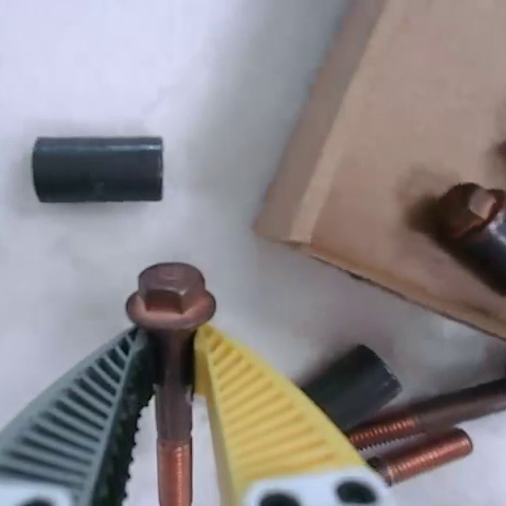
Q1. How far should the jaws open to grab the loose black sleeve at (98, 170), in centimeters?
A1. About 1.8 centimeters.

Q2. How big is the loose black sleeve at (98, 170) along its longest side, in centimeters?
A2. I'd guess 3.5 centimeters.

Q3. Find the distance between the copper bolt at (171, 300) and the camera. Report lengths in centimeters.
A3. Its depth is about 11.3 centimeters.

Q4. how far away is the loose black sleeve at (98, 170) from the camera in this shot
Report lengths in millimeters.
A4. 130 millimeters, roughly.

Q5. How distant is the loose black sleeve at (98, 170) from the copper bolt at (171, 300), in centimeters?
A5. They're about 4.3 centimeters apart.

